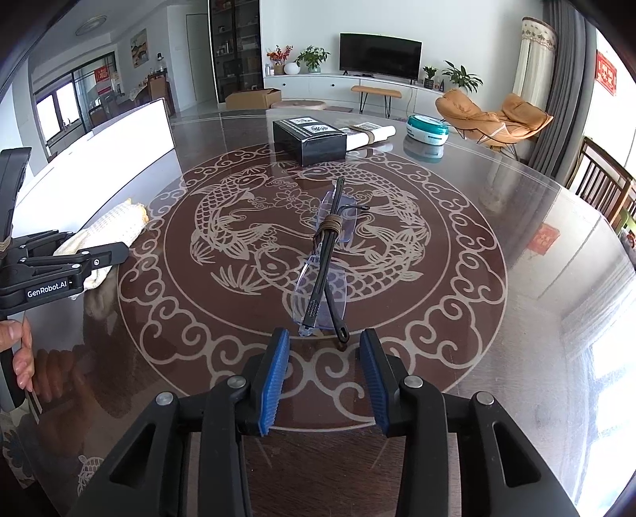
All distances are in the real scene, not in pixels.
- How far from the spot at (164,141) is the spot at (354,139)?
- They're about 32.4 cm apart.
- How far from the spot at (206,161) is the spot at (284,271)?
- They're about 24.0 cm apart.
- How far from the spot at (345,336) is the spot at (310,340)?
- They're about 2.0 cm apart.
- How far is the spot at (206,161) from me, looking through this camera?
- 29.1 cm.
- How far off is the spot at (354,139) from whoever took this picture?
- That's 28.7 cm.
